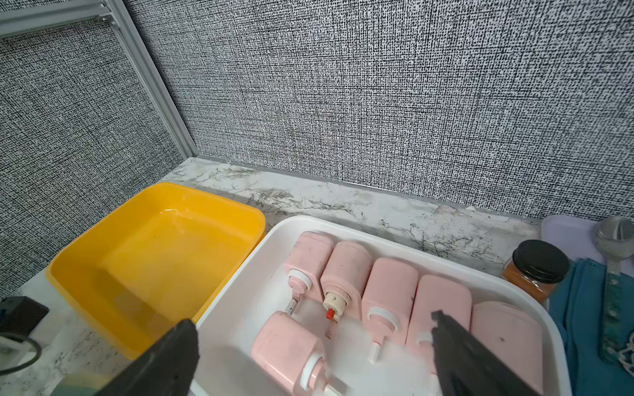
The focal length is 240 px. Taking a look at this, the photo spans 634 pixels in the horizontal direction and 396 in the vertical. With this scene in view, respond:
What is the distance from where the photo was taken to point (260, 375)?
31.4 centimetres

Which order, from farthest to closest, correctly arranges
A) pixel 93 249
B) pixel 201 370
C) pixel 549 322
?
pixel 93 249, pixel 201 370, pixel 549 322

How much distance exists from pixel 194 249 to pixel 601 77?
692 mm

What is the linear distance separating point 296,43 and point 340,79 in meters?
0.110

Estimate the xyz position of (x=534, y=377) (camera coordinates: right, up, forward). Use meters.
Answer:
(0.182, -0.141, 0.208)

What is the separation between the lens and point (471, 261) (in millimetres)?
384

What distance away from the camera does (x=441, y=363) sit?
3.67 inches

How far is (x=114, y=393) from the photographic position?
0.062 meters

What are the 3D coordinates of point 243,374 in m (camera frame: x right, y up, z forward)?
(-0.096, -0.215, 0.316)

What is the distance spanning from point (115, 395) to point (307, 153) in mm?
585

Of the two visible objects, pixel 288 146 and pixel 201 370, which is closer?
pixel 201 370

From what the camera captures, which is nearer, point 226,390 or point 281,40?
point 226,390

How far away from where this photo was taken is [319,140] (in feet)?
1.932

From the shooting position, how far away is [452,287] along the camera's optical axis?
0.903 feet

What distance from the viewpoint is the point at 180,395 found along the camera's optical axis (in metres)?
0.085

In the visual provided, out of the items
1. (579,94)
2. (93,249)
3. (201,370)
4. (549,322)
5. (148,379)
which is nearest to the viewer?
(148,379)

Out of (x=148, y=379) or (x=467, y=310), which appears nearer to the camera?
(x=148, y=379)

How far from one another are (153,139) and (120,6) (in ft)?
1.071

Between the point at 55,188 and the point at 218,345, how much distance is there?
0.618 m

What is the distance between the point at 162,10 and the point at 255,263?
0.628 metres

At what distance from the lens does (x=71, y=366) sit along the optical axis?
370 millimetres

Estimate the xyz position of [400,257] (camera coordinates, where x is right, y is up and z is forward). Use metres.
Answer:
(0.113, -0.074, 0.332)

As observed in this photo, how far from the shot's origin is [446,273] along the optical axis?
30.6cm
